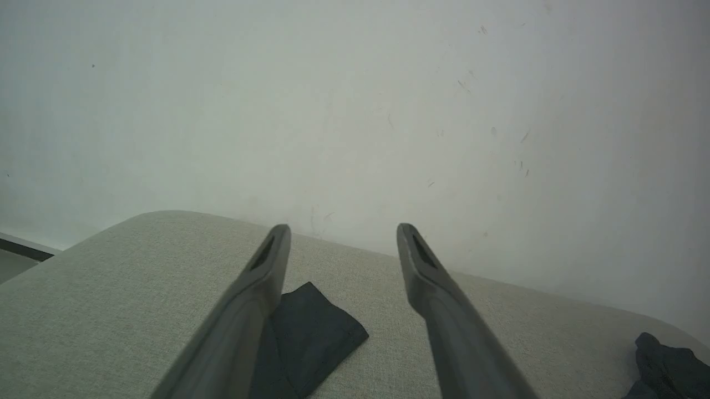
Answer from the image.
Query: In terms of distance to the camera, which is greater: the point at <97, 168> or the point at <246, 80>? Reply in plain English.
Result: Probably the point at <97, 168>.
Query: Say which is more distant from the camera: the point at <620, 361> or the pale wall at <355, 111>. Reply in plain English.
Result: The pale wall at <355, 111>.
Query: What distance separates the point at <505, 243> from the camera? Roughly is fine. Reply in plain English.
Result: 0.60 meters, roughly.
Query: Depth of the point at <564, 247> from the viewer? Roughly is fine. Reply in plain English.
Result: It's 0.59 meters away.
Query: Taking depth into account, what's the distance between the point at <375, 127> and the pale wall at <355, 111>? Roughly is fine. Reply in plain English.
Result: Straight line: 0.05 meters.
